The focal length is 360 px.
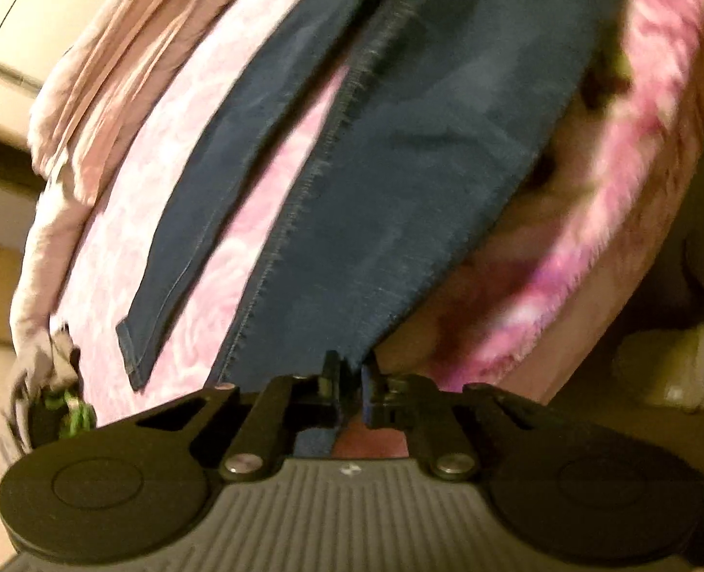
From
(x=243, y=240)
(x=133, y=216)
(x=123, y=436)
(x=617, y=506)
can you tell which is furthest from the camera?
(x=133, y=216)

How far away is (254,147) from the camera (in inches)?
11.89

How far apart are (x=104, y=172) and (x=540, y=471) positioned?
872 millimetres

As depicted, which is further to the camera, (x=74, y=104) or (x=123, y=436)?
(x=74, y=104)

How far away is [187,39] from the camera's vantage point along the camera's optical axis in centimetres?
58.1

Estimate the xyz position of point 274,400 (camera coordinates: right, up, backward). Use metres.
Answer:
(-0.021, -0.030, -0.090)

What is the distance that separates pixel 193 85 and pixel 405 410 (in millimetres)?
640

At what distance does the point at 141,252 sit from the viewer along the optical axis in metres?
0.448

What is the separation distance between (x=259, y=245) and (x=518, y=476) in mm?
256

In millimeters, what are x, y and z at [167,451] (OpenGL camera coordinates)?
(-38, -34, -61)

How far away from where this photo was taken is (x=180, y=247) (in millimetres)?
342

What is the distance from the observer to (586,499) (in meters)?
0.044

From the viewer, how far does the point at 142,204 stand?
490 millimetres

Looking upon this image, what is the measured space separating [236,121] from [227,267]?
0.539ft

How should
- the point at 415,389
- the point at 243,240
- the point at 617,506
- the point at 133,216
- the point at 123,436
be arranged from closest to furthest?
the point at 617,506
the point at 123,436
the point at 415,389
the point at 243,240
the point at 133,216

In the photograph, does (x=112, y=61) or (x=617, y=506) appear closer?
(x=617, y=506)

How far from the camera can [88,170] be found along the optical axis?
1.960ft

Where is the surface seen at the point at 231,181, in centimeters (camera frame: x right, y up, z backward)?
(-11.3, 9.8, -31.2)

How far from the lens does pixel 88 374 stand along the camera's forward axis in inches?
19.55

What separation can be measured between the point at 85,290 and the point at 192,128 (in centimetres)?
43.0

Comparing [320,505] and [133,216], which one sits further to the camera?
[133,216]

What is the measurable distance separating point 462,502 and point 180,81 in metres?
0.772

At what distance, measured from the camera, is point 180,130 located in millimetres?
483
